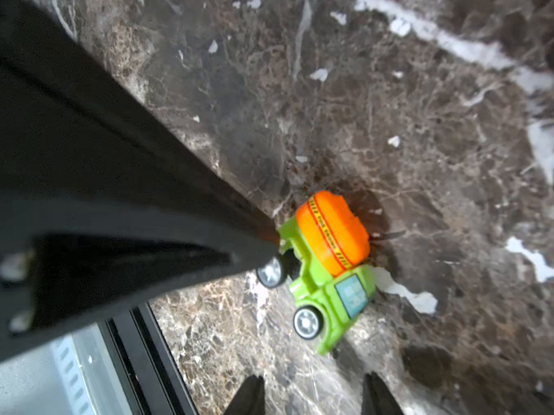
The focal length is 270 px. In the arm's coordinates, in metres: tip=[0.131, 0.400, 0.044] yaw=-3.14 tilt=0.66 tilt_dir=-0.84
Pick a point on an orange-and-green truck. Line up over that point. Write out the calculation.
Orange-and-green truck: at (325, 238)
Going straight down, the gripper lands at: (341, 352)
Gap right in the image ~ 0.003 m
Gap up in the image ~ 0.048 m
Image right, in the arm's axes = (cos(yaw), sin(yaw)) = (cos(-3.14), sin(-3.14)) = (-1.000, -0.002)
Image up, in the arm's axes = (-sin(yaw), cos(yaw)) = (0.002, -1.000)
Move = gap right * image right + gap up * image up = 0.003 * (-1.000, -0.002) + 0.048 * (0.002, -1.000) = (-0.003, -0.048) m
Goal = tip + move = (0.131, 0.400) + (-0.003, -0.048) = (0.128, 0.352) m
Length of the move = sqrt((-0.003)**2 + (-0.048)**2) = 0.048 m
Lined up before moving (within 0.02 m)? 0.048 >= 0.02, so no
